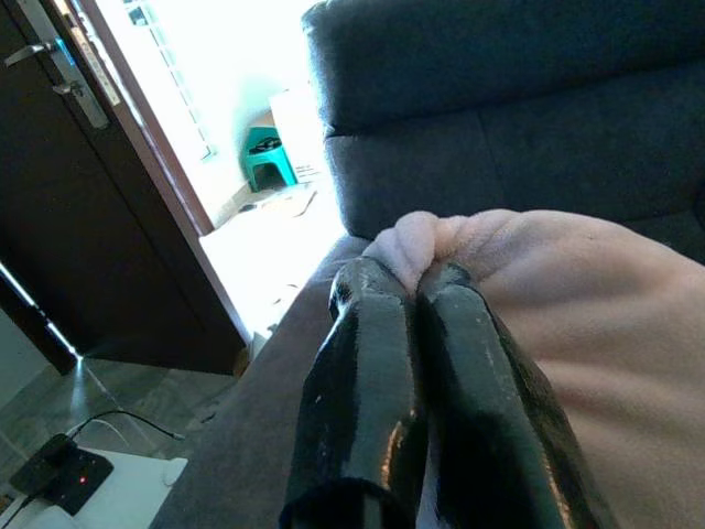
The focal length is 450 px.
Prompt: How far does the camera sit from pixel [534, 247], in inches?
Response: 4.2 inches.

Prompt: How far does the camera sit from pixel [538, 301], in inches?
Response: 4.0 inches.

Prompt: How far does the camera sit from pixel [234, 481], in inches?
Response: 17.5 inches.

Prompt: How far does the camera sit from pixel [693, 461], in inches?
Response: 3.0 inches.

